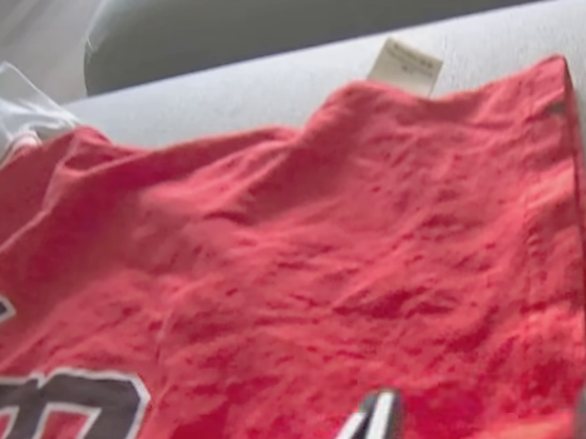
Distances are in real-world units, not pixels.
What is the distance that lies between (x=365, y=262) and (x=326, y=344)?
0.033 metres

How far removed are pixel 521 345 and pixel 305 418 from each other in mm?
61

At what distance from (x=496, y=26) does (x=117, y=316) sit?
0.692 ft

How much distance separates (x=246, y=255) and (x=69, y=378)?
0.071 meters

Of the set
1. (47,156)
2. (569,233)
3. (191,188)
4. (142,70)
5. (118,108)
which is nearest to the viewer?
(569,233)

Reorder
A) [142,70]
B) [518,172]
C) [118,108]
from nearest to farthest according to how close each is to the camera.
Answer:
[518,172] < [118,108] < [142,70]

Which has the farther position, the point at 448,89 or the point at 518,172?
the point at 448,89

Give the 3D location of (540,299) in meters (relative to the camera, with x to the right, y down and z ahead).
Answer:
(0.067, 0.020, 0.163)

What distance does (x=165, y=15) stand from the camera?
59.2cm

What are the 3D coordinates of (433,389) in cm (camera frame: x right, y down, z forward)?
(3.5, 4.4, 15.7)

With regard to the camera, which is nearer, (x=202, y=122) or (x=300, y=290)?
(x=300, y=290)

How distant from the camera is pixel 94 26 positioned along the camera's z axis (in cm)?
65.2

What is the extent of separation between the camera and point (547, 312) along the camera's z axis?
0.158 m

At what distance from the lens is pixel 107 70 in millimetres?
628

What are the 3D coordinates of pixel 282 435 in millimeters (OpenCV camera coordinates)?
(-4, 57, 164)

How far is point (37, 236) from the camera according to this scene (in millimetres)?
281

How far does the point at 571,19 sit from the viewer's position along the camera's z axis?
28.4cm

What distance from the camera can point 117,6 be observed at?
2.083 ft

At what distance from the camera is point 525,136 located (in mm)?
217

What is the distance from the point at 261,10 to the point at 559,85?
0.361 m

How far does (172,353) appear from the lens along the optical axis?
206mm

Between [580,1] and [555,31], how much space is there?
0.101 feet

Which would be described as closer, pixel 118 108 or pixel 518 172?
pixel 518 172
